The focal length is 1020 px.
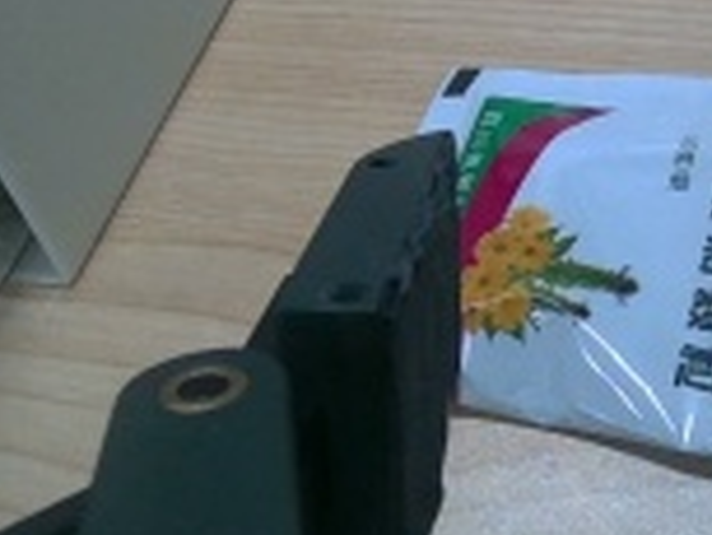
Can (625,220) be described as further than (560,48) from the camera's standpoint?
No

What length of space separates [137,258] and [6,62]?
0.041m

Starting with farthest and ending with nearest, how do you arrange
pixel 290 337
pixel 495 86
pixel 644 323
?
pixel 495 86
pixel 644 323
pixel 290 337

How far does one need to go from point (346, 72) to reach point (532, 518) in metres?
0.099

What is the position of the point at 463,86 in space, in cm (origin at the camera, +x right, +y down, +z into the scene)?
(2.0, -3.3, 18.3)

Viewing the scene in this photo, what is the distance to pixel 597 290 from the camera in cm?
15.0

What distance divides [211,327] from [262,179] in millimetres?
31

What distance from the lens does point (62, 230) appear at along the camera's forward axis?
0.637ft

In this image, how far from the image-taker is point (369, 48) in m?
0.208

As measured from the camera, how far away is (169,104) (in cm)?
21.5

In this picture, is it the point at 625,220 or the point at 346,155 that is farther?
the point at 346,155

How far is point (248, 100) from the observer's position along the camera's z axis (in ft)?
0.691

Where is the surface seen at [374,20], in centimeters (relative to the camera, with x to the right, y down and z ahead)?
(0.4, -5.2, 21.2)

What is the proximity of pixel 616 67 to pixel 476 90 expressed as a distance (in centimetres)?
2.8

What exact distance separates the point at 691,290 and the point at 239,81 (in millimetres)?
110

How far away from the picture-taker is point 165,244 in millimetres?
197

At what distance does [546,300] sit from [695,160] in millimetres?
33

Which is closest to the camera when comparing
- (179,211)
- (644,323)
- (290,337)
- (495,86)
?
(290,337)

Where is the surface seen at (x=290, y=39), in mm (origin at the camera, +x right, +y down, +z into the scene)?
(-13, -48, 217)

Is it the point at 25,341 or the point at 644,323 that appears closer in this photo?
the point at 644,323

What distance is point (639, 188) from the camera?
15.4 cm

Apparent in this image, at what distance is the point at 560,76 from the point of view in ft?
0.575

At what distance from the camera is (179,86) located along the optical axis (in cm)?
21.7
